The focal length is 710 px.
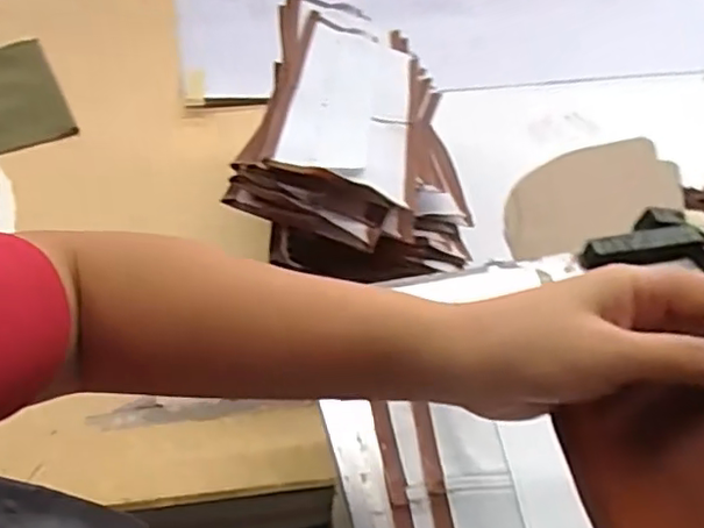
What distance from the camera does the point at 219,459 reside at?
1.747 feet

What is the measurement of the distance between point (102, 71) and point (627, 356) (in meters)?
0.73

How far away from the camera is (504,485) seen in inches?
15.87

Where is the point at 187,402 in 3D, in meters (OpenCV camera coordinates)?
(-0.131, 0.111, 0.558)

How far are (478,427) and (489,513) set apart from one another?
0.05 m

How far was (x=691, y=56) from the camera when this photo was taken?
0.94m

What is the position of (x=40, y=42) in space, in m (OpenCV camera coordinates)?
(-0.380, -0.271, 0.841)

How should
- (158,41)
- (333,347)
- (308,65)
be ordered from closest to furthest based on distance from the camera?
(333,347)
(308,65)
(158,41)

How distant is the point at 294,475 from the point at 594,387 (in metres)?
0.30

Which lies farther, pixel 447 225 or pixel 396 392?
pixel 447 225

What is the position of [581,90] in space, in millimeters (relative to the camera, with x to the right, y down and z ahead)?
(272, -208, 892)

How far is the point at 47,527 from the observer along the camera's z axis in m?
0.26

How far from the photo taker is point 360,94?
23.11 inches

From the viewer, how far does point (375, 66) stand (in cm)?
63.5

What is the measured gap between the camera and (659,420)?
0.30m

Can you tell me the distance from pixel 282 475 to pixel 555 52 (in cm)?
67.4

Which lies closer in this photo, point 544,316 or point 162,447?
point 544,316

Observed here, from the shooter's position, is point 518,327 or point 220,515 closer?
point 518,327

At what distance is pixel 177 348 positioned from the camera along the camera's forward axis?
0.34 meters

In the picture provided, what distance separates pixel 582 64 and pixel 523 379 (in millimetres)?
734

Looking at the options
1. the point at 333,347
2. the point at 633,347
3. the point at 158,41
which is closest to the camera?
the point at 633,347

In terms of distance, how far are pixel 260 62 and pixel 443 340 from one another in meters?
0.73

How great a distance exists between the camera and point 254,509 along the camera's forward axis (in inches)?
21.57
